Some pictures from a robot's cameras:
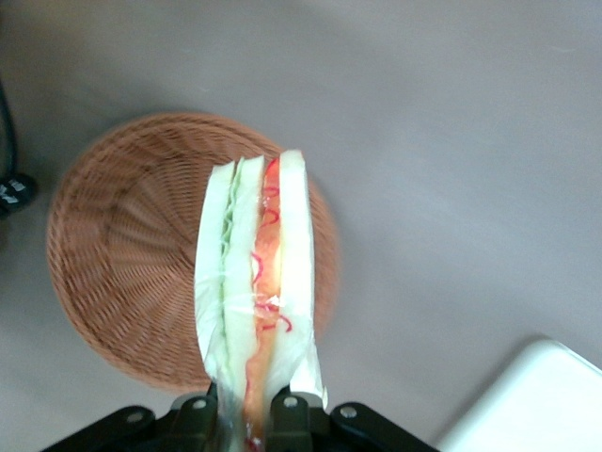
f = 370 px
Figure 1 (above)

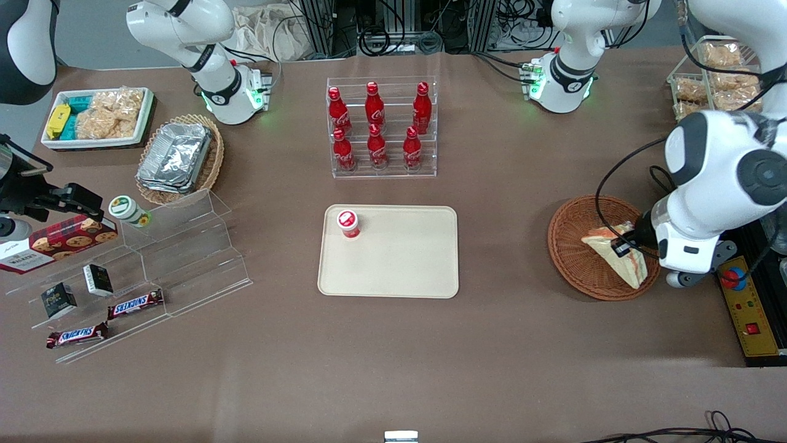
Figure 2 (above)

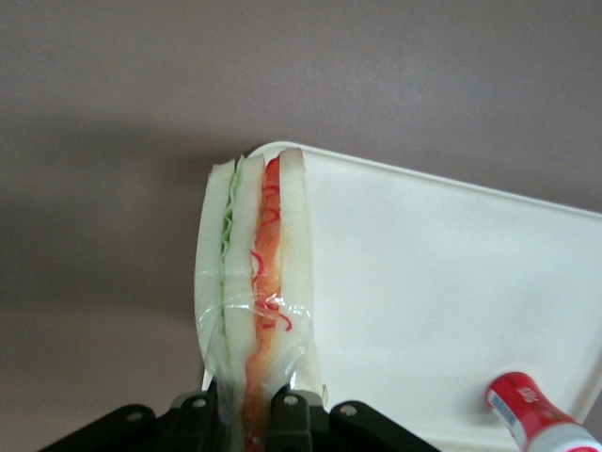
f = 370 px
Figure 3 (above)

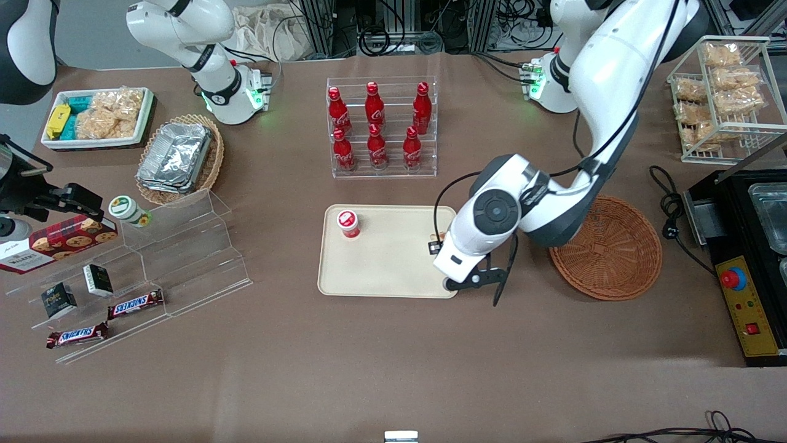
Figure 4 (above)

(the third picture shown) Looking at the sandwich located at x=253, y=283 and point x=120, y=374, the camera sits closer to the sandwich located at x=253, y=283.
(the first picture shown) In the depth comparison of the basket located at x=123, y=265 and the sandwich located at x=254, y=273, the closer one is the sandwich.
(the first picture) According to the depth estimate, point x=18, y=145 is 15.8 inches from the camera.
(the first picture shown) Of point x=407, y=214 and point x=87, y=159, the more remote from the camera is point x=407, y=214.
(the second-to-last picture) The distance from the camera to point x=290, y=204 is 5.8 inches.
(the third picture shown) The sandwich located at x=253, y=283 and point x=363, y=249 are 7.6 inches apart.
